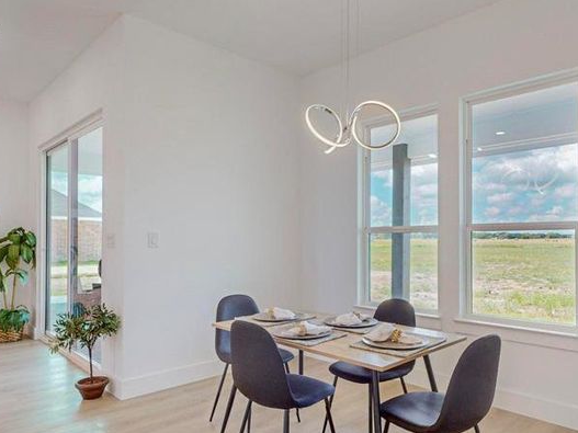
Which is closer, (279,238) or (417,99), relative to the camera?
(417,99)

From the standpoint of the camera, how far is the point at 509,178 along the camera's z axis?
9.92 ft

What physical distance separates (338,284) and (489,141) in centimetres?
201

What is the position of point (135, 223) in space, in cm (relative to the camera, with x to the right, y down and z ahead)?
(-119, 6, 364)

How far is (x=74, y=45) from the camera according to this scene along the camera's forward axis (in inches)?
172

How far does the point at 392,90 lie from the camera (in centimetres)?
382

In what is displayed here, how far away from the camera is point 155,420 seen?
307 cm

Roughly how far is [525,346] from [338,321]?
56.6 inches

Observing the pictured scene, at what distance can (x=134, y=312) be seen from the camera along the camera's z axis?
11.8ft

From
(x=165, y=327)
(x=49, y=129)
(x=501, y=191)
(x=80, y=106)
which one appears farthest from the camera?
(x=49, y=129)

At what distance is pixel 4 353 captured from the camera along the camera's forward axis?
5162mm

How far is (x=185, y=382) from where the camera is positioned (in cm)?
380

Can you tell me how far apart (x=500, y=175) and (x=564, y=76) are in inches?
31.4

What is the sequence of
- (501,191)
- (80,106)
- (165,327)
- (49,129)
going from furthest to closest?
1. (49,129)
2. (80,106)
3. (165,327)
4. (501,191)

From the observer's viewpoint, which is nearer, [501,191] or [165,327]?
[501,191]

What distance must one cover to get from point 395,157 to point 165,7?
2.23 m

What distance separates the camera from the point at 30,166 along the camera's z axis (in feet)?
20.6

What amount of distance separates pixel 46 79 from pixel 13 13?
163cm

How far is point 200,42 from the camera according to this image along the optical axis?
408cm

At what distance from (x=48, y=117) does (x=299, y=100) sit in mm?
2958

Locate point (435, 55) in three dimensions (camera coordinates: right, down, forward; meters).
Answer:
(1.26, -1.36, 3.48)

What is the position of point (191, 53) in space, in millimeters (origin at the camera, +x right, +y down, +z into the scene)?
(-820, -1442, 4033)

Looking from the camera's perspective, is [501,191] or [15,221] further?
[15,221]
